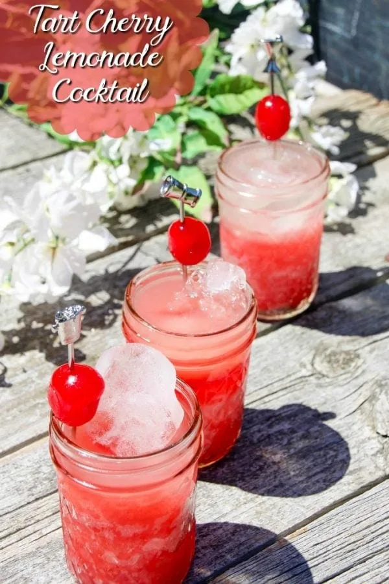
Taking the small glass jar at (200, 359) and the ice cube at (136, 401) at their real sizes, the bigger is the small glass jar.
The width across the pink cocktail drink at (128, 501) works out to 6.1cm.
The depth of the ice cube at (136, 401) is 58.7cm.
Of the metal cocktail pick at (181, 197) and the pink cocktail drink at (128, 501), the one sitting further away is the metal cocktail pick.
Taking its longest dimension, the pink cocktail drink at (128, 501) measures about 9.5cm.
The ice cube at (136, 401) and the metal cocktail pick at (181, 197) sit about 11.9cm from each other.
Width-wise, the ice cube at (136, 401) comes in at 3.7cm.
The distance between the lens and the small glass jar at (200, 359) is 63.9cm.
